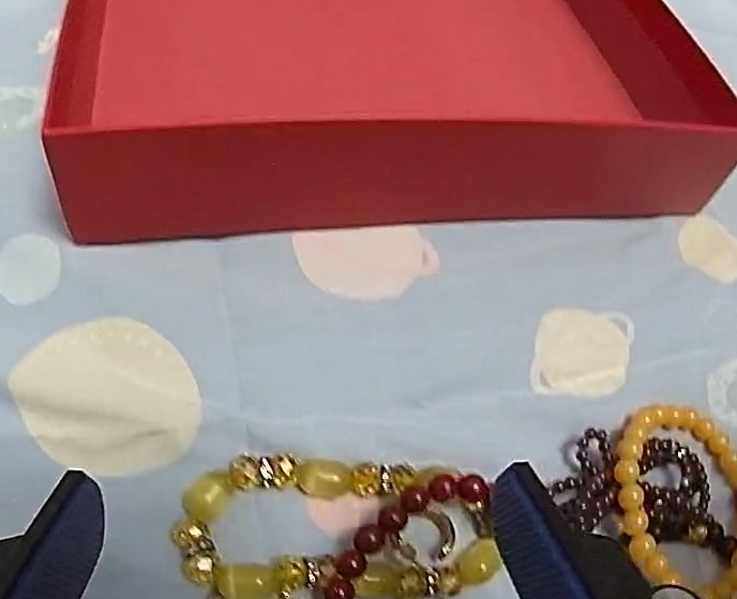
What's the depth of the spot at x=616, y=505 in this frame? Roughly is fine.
From where the picture was taken, the spot at x=616, y=505 is about 0.17 m away.
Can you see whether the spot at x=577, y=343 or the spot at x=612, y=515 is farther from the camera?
Given the spot at x=577, y=343 and the spot at x=612, y=515, the farther one from the lens is the spot at x=577, y=343.
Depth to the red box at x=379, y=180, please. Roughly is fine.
The distance from the camera to the red box at x=379, y=180 is 0.19 m.
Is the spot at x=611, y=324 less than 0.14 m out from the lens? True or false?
false
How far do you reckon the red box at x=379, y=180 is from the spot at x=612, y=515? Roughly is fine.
The direct distance between the red box at x=379, y=180 and the spot at x=612, y=515 works out to 0.12 m.
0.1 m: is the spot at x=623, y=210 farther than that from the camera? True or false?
true
